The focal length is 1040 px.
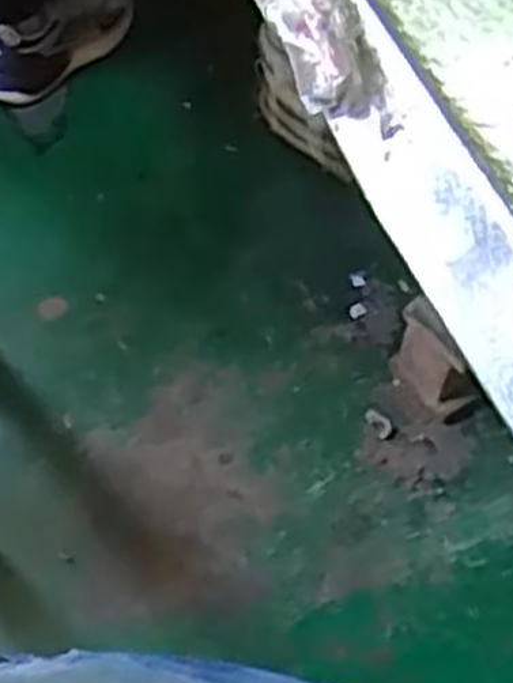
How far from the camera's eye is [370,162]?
18.74 inches

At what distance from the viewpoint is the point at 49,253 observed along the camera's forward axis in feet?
4.192

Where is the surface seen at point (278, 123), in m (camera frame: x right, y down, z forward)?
(0.029, -0.294, 1.389)

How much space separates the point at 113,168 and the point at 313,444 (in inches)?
18.51

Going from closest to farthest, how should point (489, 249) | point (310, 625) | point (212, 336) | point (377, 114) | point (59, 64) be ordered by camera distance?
1. point (489, 249)
2. point (377, 114)
3. point (310, 625)
4. point (212, 336)
5. point (59, 64)

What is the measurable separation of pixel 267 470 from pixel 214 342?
0.173 m

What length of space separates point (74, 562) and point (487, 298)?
75.4cm

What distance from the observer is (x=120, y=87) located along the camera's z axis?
1438 millimetres

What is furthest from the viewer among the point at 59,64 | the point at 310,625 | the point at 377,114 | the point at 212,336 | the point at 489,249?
the point at 59,64

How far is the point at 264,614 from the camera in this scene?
3.412 feet

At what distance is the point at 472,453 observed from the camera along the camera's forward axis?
3.827ft

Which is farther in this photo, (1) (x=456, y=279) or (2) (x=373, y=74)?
(2) (x=373, y=74)

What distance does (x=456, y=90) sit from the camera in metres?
0.476

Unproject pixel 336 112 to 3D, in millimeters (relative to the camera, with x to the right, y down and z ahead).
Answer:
(38, -110, 497)

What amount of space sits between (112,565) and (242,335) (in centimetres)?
31.5

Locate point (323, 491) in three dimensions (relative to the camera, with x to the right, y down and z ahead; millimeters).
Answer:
(71, 161, 1142)

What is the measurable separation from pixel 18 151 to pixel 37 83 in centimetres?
10.7

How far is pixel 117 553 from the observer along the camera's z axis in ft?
3.576

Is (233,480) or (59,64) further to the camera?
(59,64)

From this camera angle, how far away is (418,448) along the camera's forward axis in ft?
3.838

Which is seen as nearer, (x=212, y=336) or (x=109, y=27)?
(x=212, y=336)

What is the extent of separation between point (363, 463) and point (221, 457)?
0.512 ft

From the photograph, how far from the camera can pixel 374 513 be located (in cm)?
112.6
